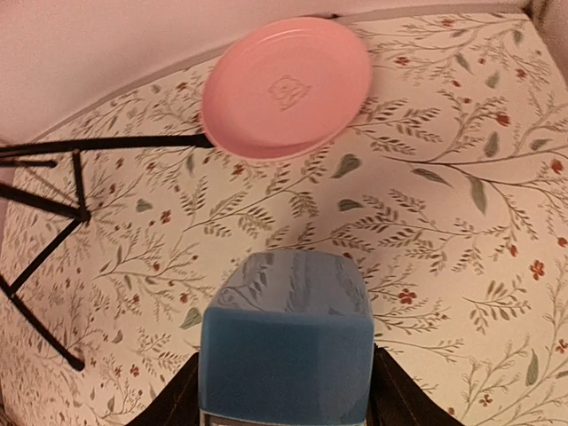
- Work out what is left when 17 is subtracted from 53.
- 36
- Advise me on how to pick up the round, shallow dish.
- Grip it gently by the rim and keep it level as you lift it.
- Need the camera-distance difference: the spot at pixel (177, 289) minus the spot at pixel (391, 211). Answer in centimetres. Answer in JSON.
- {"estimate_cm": 5.5}
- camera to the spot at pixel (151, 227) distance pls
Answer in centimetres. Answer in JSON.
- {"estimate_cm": 35.0}
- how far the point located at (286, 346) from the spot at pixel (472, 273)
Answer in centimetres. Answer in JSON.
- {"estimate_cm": 22.5}
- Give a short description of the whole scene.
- A pink plate and a black wire-like frame are on a pale floral-patterned surface. In the foreground, a light blue object sits between the dark, ridged fingers of a gripper.
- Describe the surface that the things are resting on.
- It is a pale surface with a printed pattern of leafy sprigs and small reddish flowers.
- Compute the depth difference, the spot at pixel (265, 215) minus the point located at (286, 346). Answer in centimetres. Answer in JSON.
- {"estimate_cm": 23.5}
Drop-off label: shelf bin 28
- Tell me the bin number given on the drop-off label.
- Bin 28
